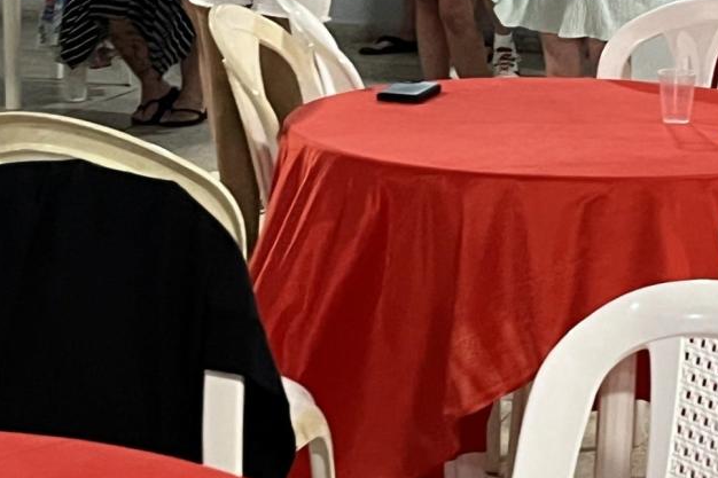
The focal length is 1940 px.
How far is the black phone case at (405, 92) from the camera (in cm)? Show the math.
Edges: (376, 93), (441, 92)
Actual size ≈ 12.1 cm
Size in the image = √((441 − 376)² + (93 − 92)²) = 65 px
Depth = focal length × actual size ÷ size in the image = 1940 × 12.1 ÷ 65 = 361.1 cm
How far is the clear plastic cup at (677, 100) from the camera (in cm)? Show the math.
Edges: (677, 69), (677, 125)
Actual size ≈ 10.0 cm
Size in the image = 125 − 69 = 56 px
Depth = focal length × actual size ÷ size in the image = 1940 × 10.0 ÷ 56 = 346.4 cm
